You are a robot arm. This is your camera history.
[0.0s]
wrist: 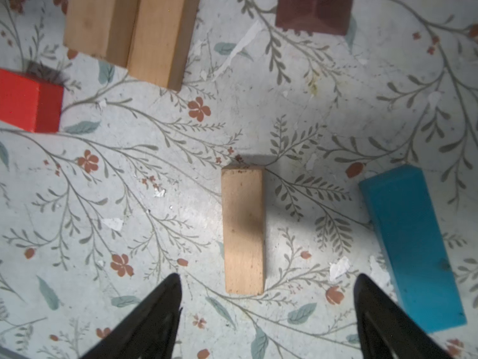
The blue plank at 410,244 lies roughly 8.3 centimeters from the fingertips.
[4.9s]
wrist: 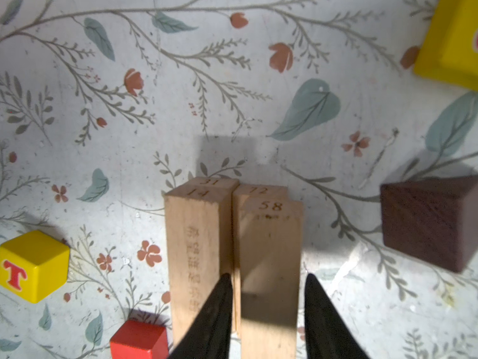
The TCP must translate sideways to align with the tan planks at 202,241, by 2.6 centimeters left.
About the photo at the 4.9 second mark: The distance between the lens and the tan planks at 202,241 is 8.8 centimeters.
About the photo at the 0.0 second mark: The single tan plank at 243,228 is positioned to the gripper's left.
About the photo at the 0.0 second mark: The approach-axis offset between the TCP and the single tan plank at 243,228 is 3.7 centimeters.
